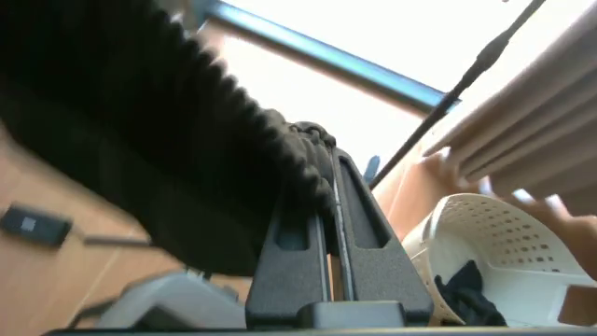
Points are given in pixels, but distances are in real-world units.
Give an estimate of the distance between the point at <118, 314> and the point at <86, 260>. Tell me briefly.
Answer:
approx 56.9 centimeters
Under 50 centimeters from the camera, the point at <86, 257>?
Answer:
No
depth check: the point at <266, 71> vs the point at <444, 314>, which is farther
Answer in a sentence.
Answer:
The point at <266, 71> is further away.
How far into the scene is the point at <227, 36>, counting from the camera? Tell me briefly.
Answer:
About 152.7 centimeters from the camera.
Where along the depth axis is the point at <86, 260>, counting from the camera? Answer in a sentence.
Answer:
That's 107.7 centimeters.
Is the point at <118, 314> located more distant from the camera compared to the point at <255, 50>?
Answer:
No
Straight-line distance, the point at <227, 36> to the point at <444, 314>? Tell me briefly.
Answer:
Best guess: 148.1 centimeters.
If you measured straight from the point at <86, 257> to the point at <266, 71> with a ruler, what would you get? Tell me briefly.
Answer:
Close to 106.6 centimeters.
